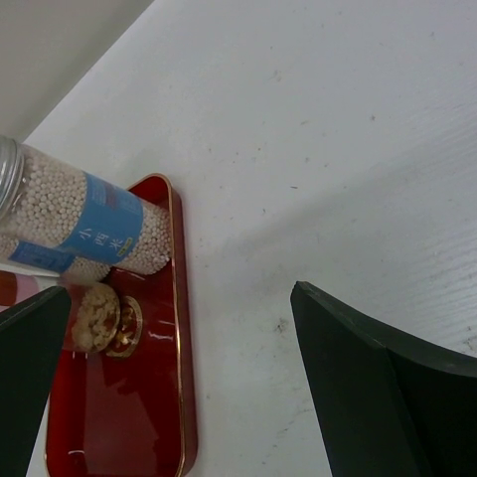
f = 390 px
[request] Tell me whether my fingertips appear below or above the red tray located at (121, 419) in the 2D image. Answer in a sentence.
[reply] In the 2D image, the fingertips are above the red tray located at (121, 419).
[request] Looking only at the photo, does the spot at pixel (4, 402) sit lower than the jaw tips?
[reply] Yes.
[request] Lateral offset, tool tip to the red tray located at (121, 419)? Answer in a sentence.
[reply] The left-right offset of the red tray located at (121, 419) with respect to the end effector is 5.1 cm left.
